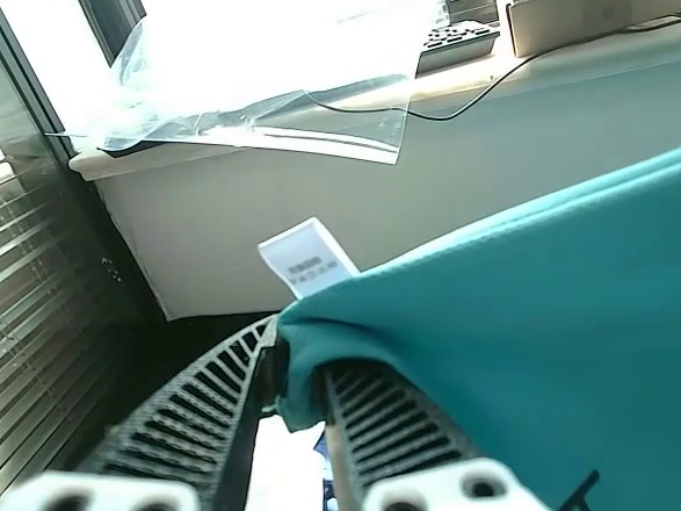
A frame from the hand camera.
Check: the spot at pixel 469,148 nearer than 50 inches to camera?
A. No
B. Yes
B
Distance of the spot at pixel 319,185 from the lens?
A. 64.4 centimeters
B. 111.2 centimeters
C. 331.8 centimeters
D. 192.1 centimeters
A
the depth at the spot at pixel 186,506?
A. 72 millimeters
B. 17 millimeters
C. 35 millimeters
A
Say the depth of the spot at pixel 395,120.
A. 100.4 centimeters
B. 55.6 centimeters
B
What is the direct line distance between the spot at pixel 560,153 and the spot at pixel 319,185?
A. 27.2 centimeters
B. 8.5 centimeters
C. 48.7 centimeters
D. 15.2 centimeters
A
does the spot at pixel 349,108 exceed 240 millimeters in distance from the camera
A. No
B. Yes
B
